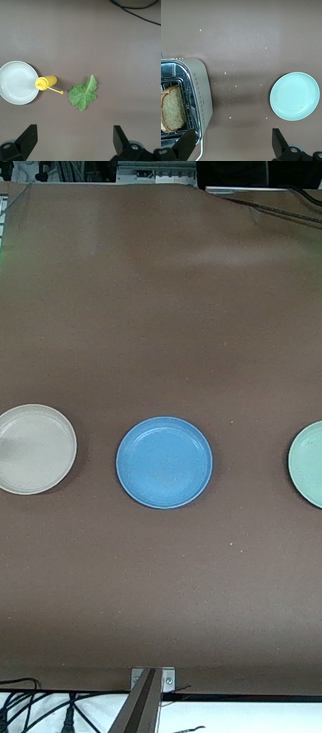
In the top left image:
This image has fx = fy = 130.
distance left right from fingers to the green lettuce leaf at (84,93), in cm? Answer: Right 1.0 cm.
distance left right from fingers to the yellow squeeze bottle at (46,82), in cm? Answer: Left 12.2 cm.
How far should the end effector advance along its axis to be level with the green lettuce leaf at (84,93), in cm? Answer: 42.0 cm.
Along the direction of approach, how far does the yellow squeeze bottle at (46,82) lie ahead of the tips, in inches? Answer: 11.6 in.
